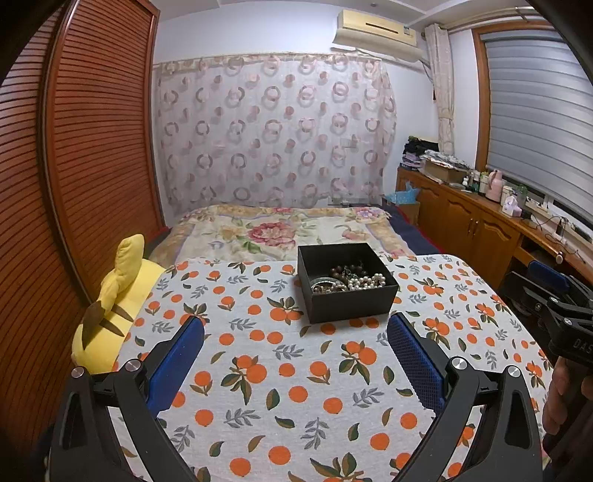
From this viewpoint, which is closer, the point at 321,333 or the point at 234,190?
the point at 321,333

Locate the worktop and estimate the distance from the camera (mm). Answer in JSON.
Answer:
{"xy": [296, 389], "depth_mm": 224}

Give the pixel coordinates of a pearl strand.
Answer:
(366,281)

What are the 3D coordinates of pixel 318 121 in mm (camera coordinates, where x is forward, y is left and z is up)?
(1860, -204, 1217)

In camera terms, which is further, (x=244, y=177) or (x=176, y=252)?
(x=244, y=177)

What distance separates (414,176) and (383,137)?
48.6cm

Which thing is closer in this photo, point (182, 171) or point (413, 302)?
point (413, 302)

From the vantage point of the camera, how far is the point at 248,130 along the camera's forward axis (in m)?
1.83

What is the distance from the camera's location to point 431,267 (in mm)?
440

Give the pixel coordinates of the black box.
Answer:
(346, 283)

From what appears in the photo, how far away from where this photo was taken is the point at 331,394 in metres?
0.22

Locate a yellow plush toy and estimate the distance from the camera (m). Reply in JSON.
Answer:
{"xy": [111, 296], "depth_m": 0.378}

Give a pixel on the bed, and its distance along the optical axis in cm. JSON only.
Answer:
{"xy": [281, 230], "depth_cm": 125.0}

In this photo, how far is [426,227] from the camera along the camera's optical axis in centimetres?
176.6

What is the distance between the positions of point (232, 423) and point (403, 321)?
0.20 meters

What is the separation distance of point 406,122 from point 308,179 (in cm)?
123.1

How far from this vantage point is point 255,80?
1.60 meters

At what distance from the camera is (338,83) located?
5.489ft

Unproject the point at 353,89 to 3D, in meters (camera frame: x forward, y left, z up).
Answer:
(1.706, -0.537, 1.533)

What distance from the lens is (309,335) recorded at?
11.57 inches

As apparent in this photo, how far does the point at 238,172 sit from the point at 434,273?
77.49 inches

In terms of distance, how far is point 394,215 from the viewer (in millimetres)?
1441
